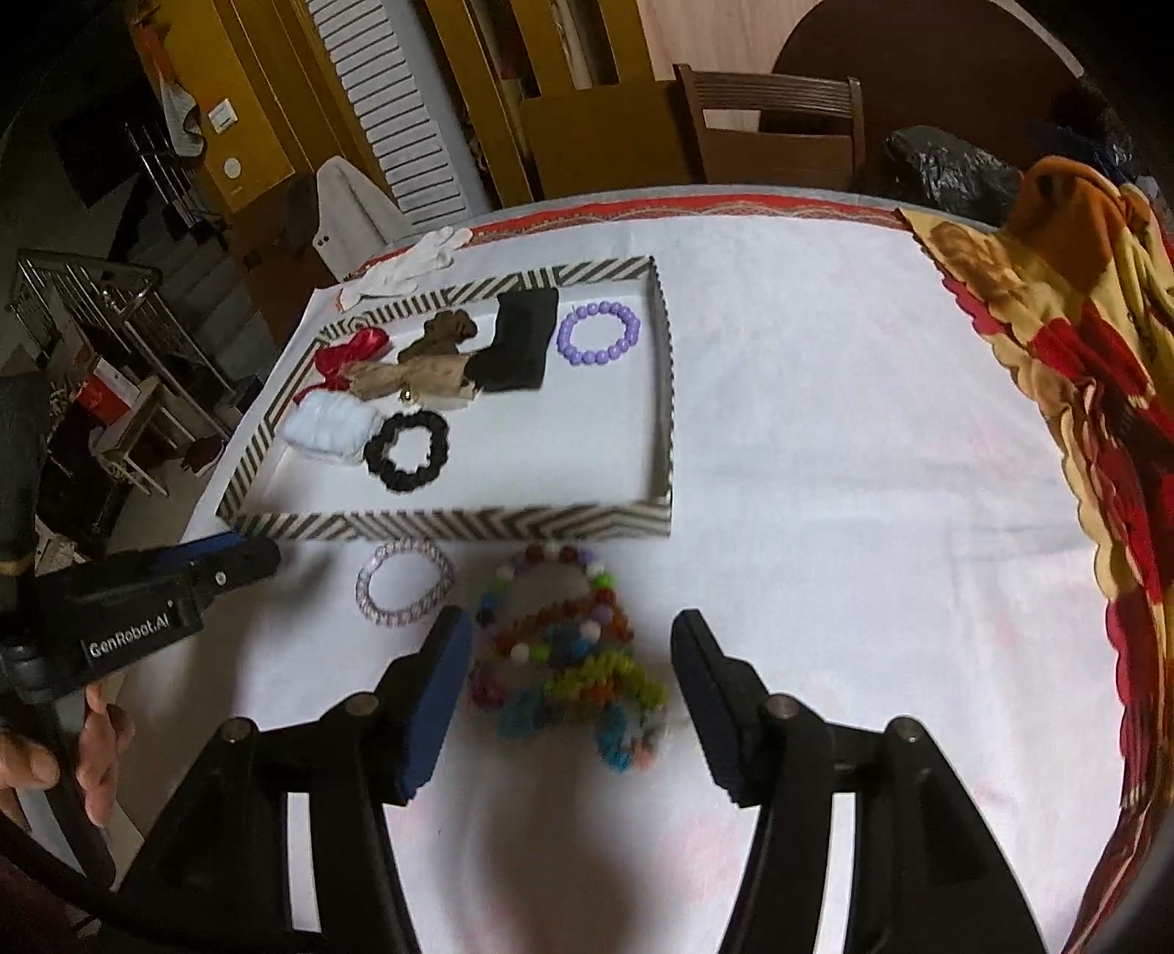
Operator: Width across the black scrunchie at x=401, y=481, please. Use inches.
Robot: about 2.3 inches
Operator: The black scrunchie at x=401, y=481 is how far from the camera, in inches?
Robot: about 10.8 inches
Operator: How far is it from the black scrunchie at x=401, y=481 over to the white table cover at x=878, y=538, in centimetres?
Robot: about 28.1 centimetres
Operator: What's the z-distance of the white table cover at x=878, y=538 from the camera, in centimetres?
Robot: about 19.2 centimetres
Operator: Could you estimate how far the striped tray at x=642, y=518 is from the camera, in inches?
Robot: about 8.1 inches
